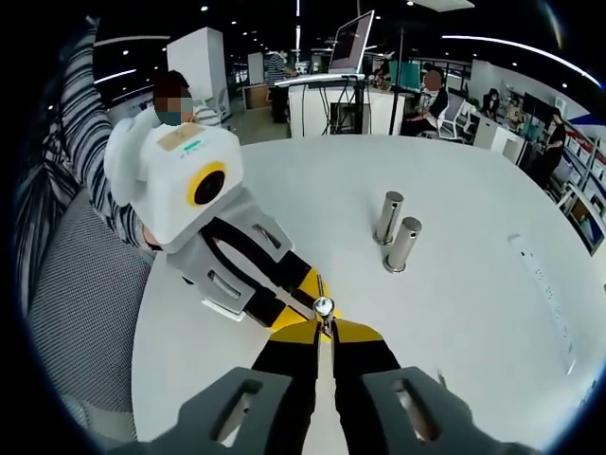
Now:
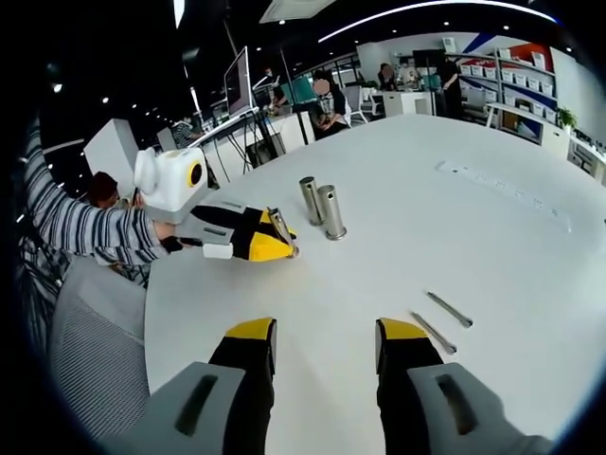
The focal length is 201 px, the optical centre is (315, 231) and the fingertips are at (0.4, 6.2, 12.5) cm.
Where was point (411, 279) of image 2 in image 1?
[433, 353]
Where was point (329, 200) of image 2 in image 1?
[409, 237]
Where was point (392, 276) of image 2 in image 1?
[421, 341]
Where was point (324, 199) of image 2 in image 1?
[406, 234]
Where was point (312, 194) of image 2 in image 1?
[393, 214]
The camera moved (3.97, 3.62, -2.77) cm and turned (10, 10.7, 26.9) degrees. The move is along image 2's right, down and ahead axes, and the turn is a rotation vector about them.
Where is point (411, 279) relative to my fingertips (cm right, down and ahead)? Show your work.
In image 1: (433, 353)
Lens distortion: too large to triangulate
Depth ≈ 17.3 cm
Right of the camera ≈ 9.2 cm
Down from the camera ≈ 4.5 cm
Offset = (right, down, depth) - fingertips = (9.2, 4.5, 17.3) - (0.4, 6.2, 12.5) = (8.8, -1.7, 4.8) cm
Between the fingers? no
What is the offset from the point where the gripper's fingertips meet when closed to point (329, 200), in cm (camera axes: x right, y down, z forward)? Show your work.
In image 1: (409, 237)
Lens distortion: too large to triangulate
Depth ≈ 21.0 cm
Right of the camera = (x - centre x) * depth / focal length = (329 - 315) * 21.0 / 201 = 1.5 cm
Down from the camera = (y - centre y) * depth / focal length = (200 - 231) * 21.0 / 201 = -3.2 cm
Offset = (right, down, depth) - fingertips = (1.5, -3.2, 21.0) - (0.4, 6.2, 12.5) = (1.1, -9.4, 8.5) cm
Between the fingers? no
